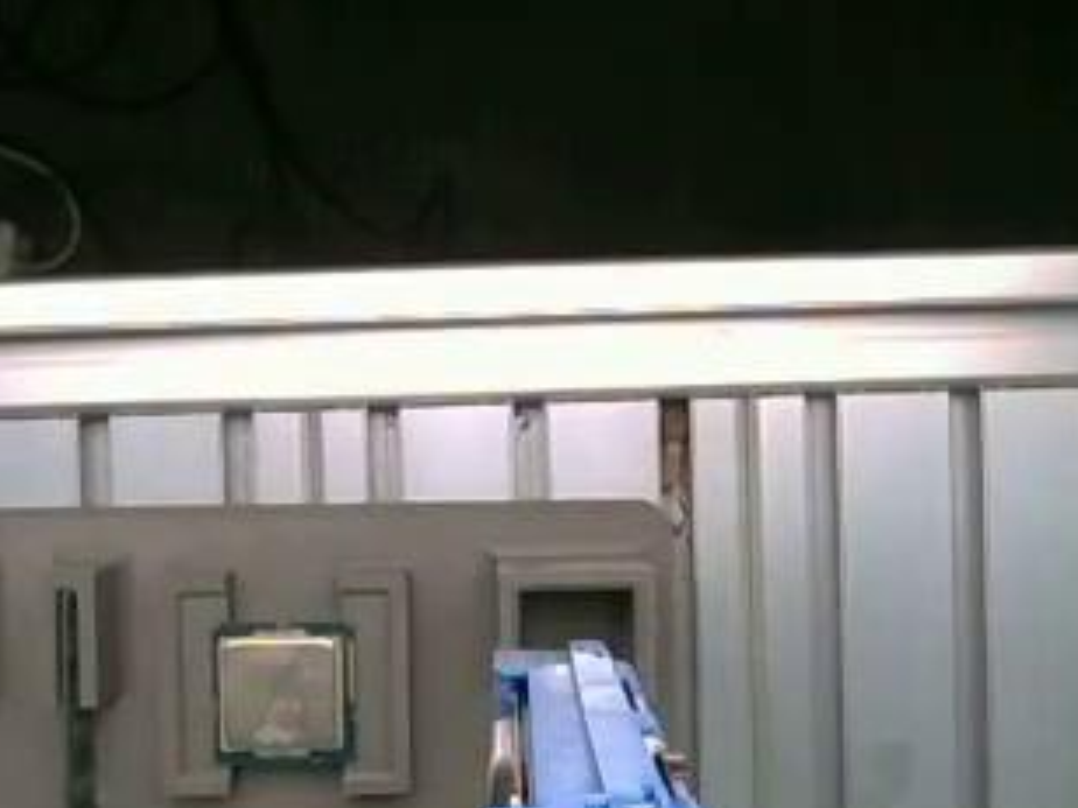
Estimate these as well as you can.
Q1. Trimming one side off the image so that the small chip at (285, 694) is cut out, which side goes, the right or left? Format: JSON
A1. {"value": "left"}

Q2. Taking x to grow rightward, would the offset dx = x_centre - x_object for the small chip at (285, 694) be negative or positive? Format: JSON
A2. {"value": "positive"}

